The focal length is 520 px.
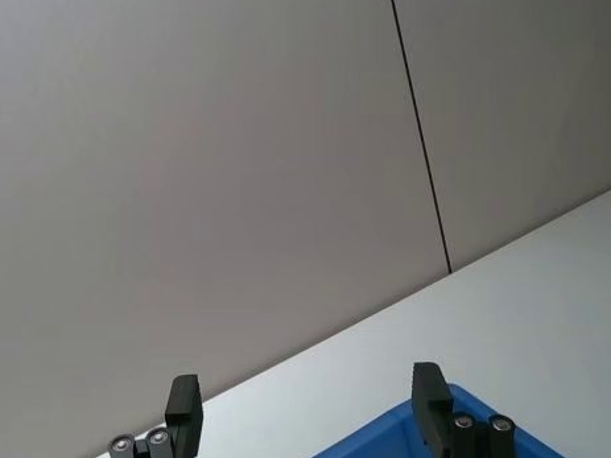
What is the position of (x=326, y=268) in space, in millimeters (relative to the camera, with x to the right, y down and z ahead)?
(25, 47, 630)

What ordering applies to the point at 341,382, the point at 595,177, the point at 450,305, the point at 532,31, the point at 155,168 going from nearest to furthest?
the point at 155,168, the point at 341,382, the point at 450,305, the point at 532,31, the point at 595,177

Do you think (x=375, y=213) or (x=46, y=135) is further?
(x=375, y=213)

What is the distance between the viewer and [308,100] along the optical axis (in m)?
0.575

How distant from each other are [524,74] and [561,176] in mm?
167

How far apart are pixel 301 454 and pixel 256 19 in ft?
1.408

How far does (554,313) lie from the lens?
0.569 m

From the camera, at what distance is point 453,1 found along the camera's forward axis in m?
0.632

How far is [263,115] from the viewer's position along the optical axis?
0.556 metres

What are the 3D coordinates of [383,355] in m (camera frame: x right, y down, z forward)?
(0.085, 0.138, 0.580)

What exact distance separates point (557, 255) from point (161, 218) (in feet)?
1.622

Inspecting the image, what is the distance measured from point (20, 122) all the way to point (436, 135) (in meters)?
0.472

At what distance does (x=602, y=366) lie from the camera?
0.481m

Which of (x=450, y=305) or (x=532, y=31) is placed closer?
(x=450, y=305)

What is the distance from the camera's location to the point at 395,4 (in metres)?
0.599

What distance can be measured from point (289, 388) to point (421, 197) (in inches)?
11.37

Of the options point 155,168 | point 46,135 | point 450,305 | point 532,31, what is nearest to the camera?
point 46,135

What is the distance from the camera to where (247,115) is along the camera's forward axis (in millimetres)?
548

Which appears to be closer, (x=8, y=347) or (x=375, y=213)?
(x=8, y=347)

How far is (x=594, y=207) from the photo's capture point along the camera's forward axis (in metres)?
0.775

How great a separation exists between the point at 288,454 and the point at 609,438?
26.1cm

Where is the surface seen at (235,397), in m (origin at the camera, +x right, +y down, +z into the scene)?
(-0.078, 0.186, 0.576)

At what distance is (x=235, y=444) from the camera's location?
0.510 m
